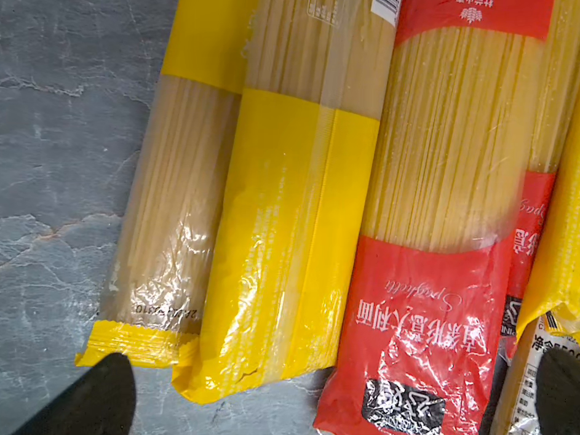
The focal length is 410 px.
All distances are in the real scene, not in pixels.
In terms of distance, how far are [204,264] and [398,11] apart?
151 mm

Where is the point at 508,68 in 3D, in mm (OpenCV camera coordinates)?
(115, -73, 197)

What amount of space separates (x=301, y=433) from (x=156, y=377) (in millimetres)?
87

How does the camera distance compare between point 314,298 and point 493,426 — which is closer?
point 314,298

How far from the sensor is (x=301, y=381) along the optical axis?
0.830 ft

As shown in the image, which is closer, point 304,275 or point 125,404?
point 125,404

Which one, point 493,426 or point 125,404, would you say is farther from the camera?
point 493,426

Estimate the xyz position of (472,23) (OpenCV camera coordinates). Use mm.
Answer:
(95, -94, 194)

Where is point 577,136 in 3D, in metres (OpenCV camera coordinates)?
(0.168, -0.044, 0.220)

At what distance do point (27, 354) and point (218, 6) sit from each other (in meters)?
0.182

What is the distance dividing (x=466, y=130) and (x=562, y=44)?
0.079 m

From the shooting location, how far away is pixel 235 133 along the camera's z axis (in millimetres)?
180

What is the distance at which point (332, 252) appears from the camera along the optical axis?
20.6cm

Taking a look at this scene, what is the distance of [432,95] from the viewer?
7.94 inches

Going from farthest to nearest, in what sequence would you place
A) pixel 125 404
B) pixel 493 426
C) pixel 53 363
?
pixel 493 426 → pixel 53 363 → pixel 125 404

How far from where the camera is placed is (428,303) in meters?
0.212

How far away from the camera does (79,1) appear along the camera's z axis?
0.665 feet

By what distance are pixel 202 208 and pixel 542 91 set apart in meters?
0.189

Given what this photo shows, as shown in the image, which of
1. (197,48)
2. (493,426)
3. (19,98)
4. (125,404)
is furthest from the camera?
(493,426)

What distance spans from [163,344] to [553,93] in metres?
0.233

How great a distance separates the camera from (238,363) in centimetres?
18.9

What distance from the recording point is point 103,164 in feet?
0.713

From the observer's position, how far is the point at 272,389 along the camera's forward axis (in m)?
0.251
